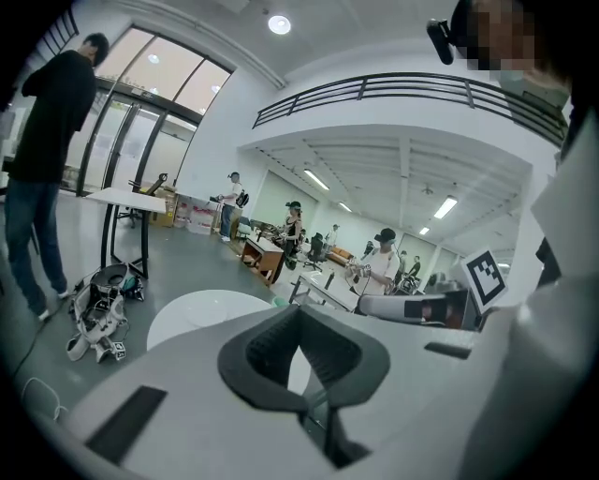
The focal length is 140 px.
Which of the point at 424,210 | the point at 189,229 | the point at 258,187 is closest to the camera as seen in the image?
the point at 189,229

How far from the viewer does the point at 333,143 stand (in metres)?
2.35

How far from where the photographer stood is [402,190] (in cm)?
250.9

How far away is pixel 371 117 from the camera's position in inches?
49.38

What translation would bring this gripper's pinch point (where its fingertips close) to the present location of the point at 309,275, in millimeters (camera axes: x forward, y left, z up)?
(1604, -123, -413)

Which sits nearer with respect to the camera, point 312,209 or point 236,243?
point 236,243

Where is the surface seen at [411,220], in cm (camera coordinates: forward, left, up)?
(435.3, -411.7, 61.6)

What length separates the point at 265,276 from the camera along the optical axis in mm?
2668

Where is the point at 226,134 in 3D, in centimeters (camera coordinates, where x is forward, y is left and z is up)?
(304.7, 192.0, 276.1)

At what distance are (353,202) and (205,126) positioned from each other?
17.926ft

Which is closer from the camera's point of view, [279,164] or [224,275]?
[224,275]

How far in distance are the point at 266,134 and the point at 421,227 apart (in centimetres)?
555.3

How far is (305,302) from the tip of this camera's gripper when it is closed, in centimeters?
183.9

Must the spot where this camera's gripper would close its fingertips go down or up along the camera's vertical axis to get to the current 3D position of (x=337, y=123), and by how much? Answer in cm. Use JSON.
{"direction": "up", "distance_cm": 156.0}

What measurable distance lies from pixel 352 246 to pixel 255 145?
501.7 centimetres

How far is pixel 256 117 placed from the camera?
333.9cm

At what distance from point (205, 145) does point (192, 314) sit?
13.471 ft

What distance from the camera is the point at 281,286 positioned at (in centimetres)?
266.2

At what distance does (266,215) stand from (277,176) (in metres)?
1.44

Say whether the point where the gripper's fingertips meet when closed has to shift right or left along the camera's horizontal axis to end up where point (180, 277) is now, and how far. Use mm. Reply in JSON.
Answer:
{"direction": "left", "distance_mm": 1379}

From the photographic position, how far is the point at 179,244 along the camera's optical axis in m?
1.99

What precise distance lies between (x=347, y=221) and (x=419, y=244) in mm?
3143

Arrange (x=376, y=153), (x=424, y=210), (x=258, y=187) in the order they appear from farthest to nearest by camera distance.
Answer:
(x=258, y=187), (x=424, y=210), (x=376, y=153)

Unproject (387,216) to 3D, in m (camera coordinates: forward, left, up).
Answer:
(5.224, -3.672, 0.887)

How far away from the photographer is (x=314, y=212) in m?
6.41

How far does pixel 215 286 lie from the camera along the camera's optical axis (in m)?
1.52

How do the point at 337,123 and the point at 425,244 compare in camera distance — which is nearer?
the point at 337,123
